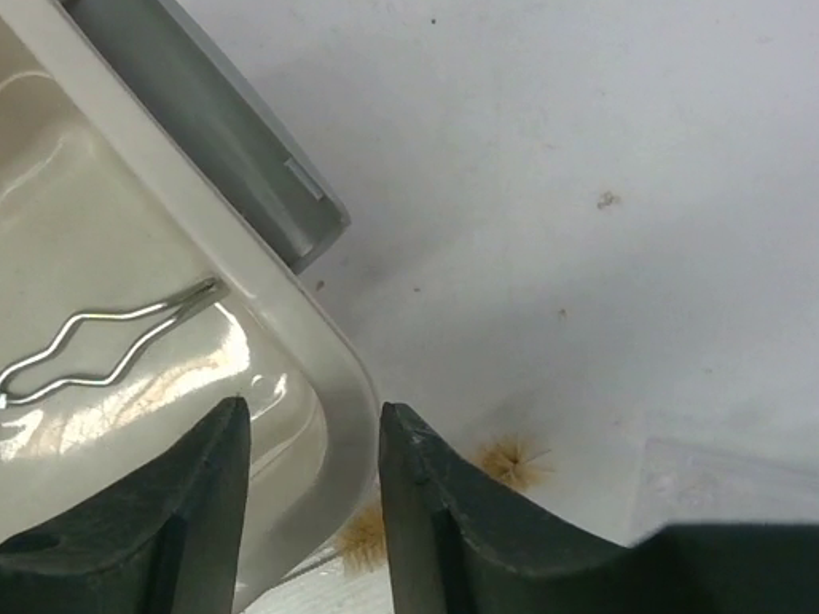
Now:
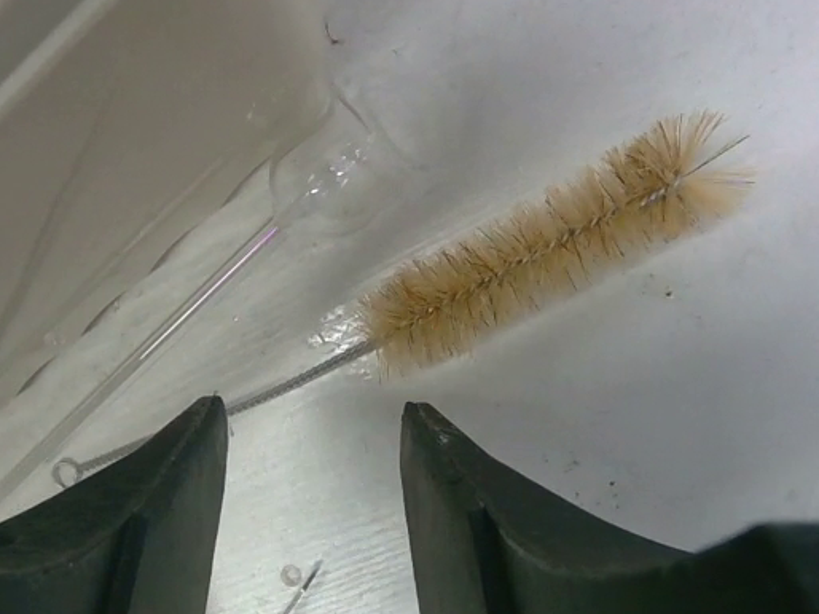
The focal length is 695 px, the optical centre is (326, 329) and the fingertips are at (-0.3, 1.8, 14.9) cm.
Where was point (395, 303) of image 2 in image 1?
[350, 531]
